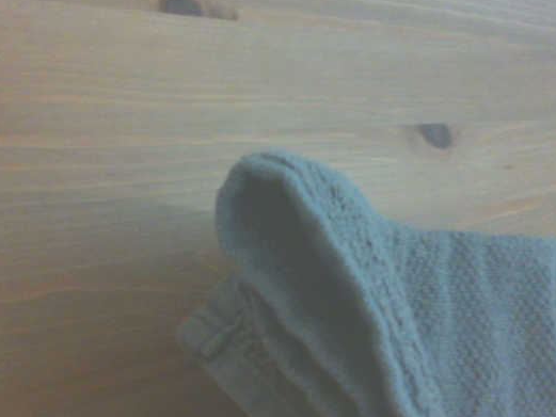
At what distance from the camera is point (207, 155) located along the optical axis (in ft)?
0.83

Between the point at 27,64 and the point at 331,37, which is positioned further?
the point at 331,37

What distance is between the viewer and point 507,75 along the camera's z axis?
39.0cm

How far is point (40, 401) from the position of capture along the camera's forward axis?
200mm

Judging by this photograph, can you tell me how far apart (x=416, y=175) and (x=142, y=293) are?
16.0cm

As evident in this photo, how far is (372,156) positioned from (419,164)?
0.03 metres

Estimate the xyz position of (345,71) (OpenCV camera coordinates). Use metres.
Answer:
(0.032, -0.065, 0.307)

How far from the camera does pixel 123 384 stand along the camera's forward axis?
0.22m

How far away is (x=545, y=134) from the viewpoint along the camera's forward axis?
405 millimetres

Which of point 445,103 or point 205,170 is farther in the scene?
point 445,103

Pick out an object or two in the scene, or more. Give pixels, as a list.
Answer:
- hem (375, 278)

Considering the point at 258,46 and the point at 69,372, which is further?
the point at 258,46

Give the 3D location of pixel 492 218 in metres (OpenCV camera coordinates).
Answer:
(0.117, 0.005, 0.357)

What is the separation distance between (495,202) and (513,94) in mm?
74

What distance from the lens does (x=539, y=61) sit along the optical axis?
0.41 m

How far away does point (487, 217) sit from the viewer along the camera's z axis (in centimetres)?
35.4

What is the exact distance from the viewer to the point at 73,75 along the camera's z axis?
225 millimetres

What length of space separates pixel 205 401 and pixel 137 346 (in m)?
0.03
